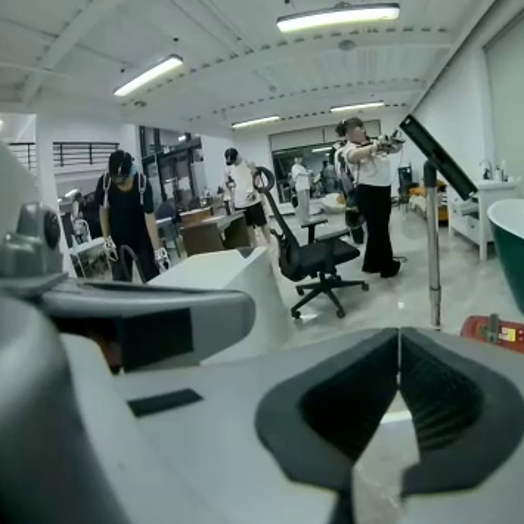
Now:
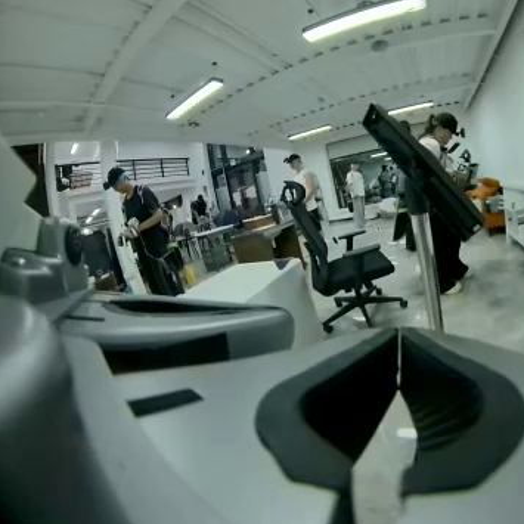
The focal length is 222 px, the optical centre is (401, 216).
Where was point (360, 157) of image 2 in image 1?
[302, 151]
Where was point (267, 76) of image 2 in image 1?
[226, 58]
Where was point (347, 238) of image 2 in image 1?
[309, 227]
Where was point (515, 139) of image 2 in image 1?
[458, 143]
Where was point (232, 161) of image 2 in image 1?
[165, 149]
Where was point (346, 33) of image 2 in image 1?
[318, 28]
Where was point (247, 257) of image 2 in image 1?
[197, 248]
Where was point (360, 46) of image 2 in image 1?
[326, 42]
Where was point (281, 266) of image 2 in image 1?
[245, 254]
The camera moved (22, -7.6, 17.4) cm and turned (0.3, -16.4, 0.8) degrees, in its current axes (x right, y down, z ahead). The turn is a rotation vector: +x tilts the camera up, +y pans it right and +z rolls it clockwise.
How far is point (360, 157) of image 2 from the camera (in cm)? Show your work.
In image 1: (302, 151)
Lens distortion: too large to triangulate
Depth by eye: about 468.6 cm
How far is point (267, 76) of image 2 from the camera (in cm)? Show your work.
In image 1: (226, 58)
Lens distortion: too large to triangulate
Depth by eye: about 266.4 cm
